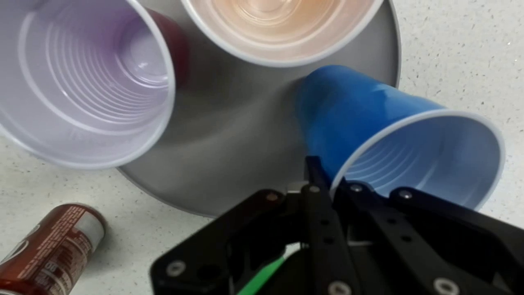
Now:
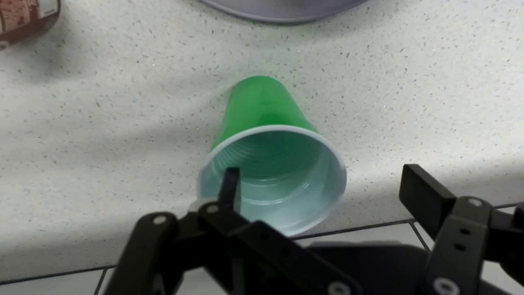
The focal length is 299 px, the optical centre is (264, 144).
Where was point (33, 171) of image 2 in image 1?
out of view
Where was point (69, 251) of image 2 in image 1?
out of view
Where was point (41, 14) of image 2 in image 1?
[93, 249]
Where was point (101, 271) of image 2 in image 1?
out of view
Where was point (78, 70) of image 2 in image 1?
[120, 264]
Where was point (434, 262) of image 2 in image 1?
on the gripper
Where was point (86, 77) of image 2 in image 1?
[126, 267]
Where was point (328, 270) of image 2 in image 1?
on the gripper
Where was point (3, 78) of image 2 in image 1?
hidden
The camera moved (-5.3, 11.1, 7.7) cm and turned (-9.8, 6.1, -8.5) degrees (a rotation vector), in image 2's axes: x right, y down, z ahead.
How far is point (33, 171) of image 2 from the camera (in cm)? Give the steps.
Same point in image 1: out of view, so can't triangulate
Depth by eye ≈ 30.2 cm
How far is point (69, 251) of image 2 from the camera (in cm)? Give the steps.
Same point in image 1: out of view, so can't triangulate
Depth by eye ≈ 37.3 cm
